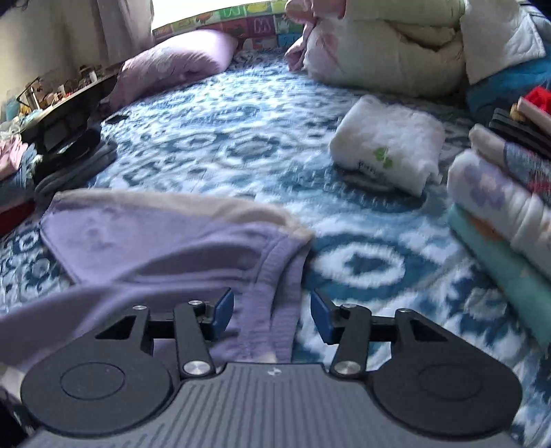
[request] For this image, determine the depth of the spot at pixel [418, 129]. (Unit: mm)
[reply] It's roughly 282 millimeters from the lens.
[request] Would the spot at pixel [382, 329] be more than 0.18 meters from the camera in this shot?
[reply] No
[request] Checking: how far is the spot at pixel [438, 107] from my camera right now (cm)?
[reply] The depth is 45.5 centimeters.
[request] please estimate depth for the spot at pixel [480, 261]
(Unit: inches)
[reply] The spot at pixel [480, 261] sits about 7.6 inches away.
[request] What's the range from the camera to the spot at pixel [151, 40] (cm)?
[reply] 122.7 centimeters.
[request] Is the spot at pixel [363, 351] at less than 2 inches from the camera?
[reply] No
